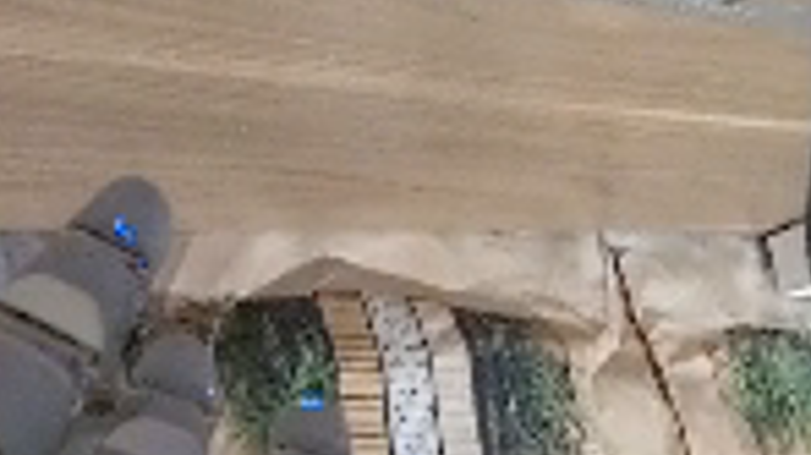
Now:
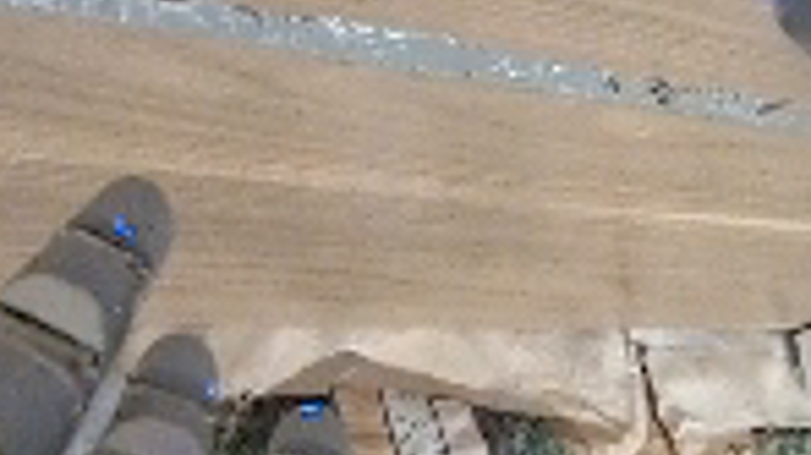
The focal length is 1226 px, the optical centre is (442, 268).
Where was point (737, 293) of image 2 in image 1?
[707, 194]
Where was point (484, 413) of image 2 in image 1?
[464, 314]
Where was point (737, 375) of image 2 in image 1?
[710, 277]
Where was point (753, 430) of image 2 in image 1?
[726, 330]
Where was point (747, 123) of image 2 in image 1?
[713, 14]
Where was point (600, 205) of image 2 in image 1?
[571, 102]
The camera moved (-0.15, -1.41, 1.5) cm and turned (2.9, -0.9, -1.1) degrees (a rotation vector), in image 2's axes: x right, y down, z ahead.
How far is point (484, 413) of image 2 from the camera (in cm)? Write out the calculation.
Same point in image 1: (464, 314)
Lens distortion: small, but non-square pixels can throw off triangulation
Estimated depth ≈ 67.1 cm
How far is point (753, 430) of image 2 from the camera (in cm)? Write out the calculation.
Same point in image 1: (726, 330)
Lens distortion: small, but non-square pixels can throw off triangulation
Estimated depth ≈ 79.7 cm
